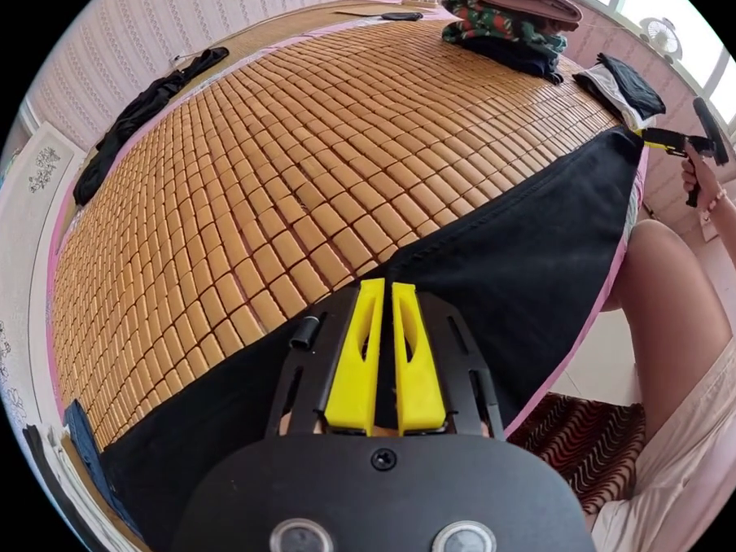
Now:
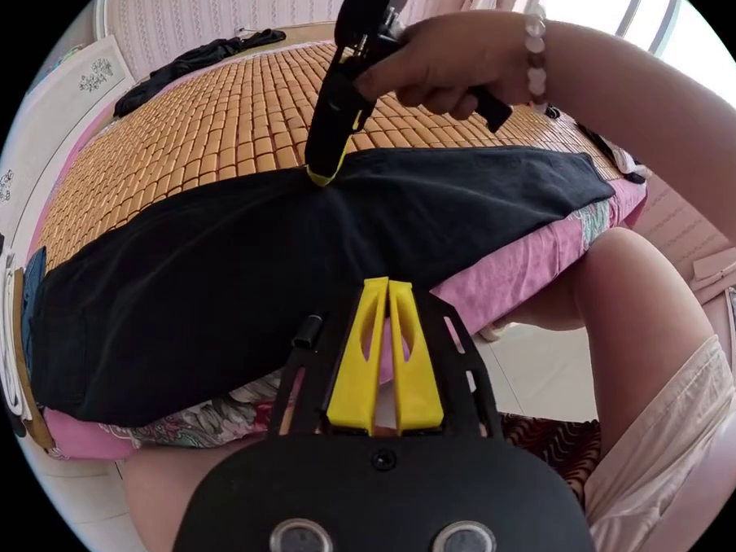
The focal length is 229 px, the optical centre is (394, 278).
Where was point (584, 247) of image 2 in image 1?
[624, 250]
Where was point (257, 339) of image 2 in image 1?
hidden
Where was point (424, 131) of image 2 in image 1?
[464, 166]
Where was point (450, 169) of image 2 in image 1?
[519, 233]
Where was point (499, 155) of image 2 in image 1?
[551, 186]
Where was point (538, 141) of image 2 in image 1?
[563, 131]
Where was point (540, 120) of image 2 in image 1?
[550, 93]
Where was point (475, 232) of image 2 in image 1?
[557, 309]
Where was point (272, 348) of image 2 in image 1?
hidden
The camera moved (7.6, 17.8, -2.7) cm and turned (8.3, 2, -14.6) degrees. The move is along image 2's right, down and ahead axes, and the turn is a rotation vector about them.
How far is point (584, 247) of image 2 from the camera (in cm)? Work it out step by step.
Match in image 1: (624, 250)
Lens distortion: too large to triangulate
Depth ~ 37.6 cm
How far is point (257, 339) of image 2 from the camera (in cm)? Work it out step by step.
Match in image 1: hidden, so can't triangulate
Depth ~ 18.3 cm
